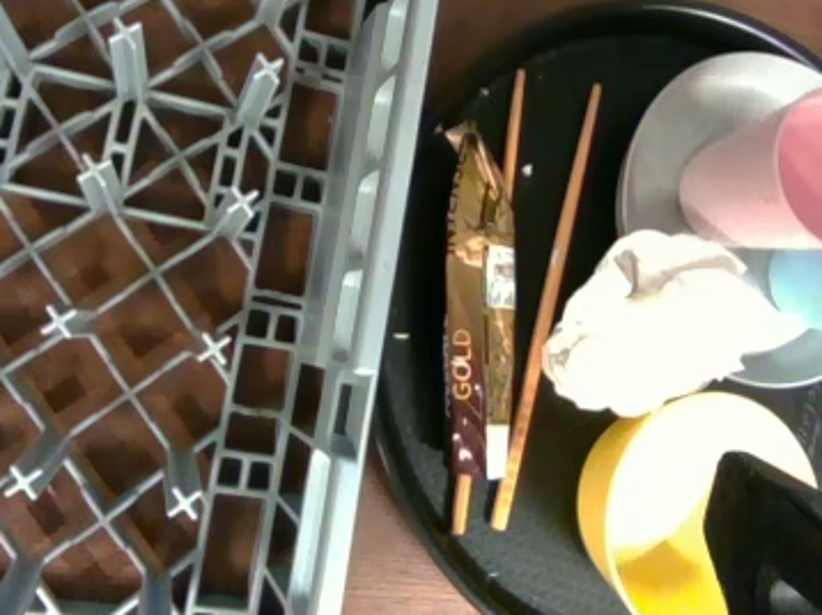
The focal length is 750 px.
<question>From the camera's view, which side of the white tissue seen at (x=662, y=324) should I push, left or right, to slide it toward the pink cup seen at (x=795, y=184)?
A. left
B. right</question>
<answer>A.</answer>
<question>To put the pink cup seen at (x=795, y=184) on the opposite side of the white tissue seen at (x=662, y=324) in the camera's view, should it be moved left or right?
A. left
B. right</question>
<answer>A.</answer>
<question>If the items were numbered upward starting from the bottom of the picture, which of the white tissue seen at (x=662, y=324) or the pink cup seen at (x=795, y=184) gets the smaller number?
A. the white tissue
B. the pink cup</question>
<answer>A.</answer>
